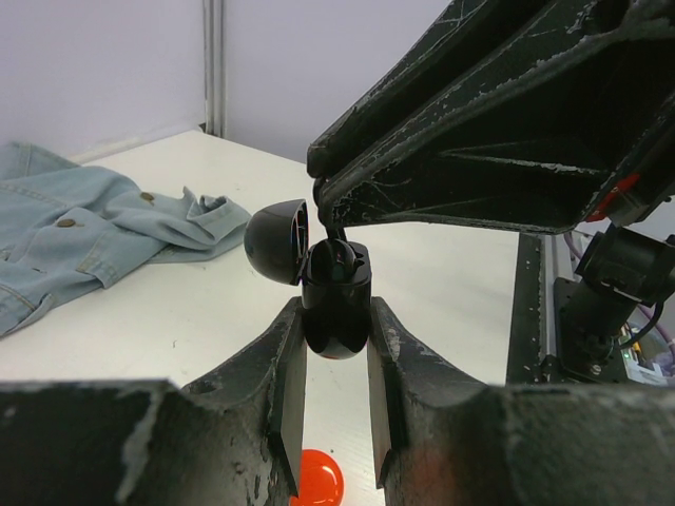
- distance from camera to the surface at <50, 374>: 33.9 centimetres.
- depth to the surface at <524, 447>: 3.3 centimetres.
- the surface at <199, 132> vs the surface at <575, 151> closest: The surface at <575, 151>.
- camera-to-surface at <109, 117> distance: 69.1 centimetres.
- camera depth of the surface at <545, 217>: 12.6 centimetres.
